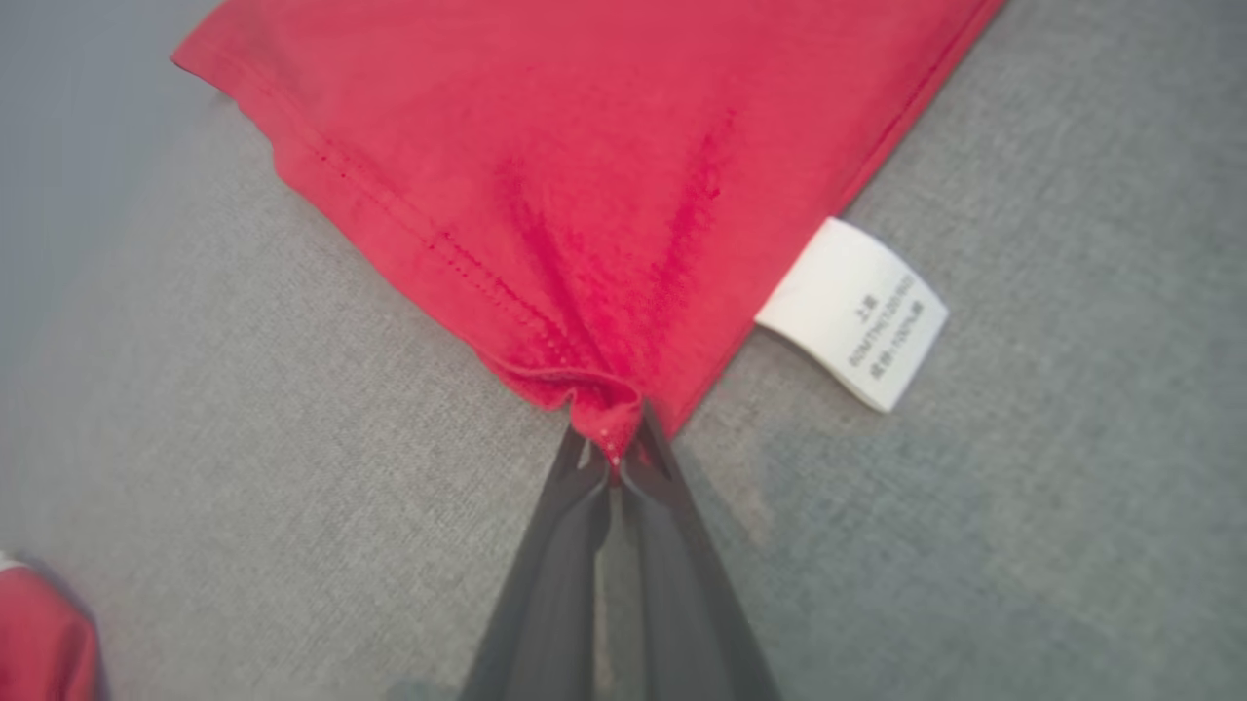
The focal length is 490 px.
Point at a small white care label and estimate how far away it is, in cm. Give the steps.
Pixel: (854, 308)
Edge pixels: (794, 264), (922, 360)
Size in the image = sqrt((922 - 794)**2 + (360 - 264)**2) = 160 px
Real size ~ 3.0 cm
Distance from the camera = focal length * real size / size in the image = 490 * 3.0 / 160 = 9.2 cm
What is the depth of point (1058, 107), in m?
0.10
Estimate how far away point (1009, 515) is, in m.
0.08
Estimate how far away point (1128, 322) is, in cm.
8.7
